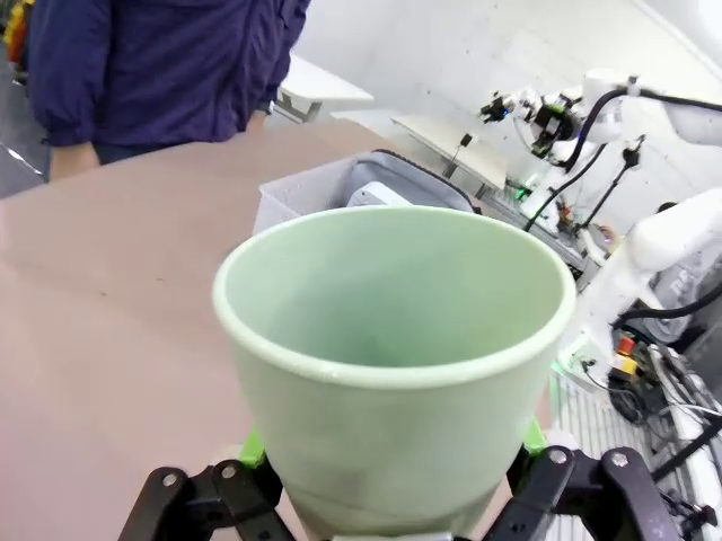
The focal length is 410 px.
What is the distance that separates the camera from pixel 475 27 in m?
2.340

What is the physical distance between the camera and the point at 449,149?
5.203 ft

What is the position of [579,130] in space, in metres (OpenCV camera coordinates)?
(0.448, -0.345, 0.745)

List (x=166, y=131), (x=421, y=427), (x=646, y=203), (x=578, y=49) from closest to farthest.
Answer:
(x=421, y=427)
(x=166, y=131)
(x=578, y=49)
(x=646, y=203)

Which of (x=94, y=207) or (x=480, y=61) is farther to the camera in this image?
(x=480, y=61)

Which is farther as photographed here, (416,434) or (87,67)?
(87,67)

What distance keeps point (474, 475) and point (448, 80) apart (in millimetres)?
2933

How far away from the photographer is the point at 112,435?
0.669 ft

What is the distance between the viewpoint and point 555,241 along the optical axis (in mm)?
1640

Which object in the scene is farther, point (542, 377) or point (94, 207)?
point (94, 207)

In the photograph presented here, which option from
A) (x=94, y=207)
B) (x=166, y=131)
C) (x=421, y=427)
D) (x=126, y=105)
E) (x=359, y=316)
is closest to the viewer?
(x=421, y=427)

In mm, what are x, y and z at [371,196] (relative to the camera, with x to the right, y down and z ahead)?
(3, -114, 481)

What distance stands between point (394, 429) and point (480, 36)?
2.997 metres

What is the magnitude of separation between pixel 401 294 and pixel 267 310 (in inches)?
1.74

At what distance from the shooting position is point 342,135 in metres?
0.851

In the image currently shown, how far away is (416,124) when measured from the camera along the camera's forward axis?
1679 mm

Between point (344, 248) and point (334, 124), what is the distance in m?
0.870

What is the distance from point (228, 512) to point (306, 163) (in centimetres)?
61.4

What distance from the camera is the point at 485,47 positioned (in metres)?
2.379

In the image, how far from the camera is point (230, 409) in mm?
264

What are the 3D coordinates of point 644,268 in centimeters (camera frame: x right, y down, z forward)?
(54.6, -4.5, 68.1)

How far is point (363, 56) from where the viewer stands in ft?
8.357

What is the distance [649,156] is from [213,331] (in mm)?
3182
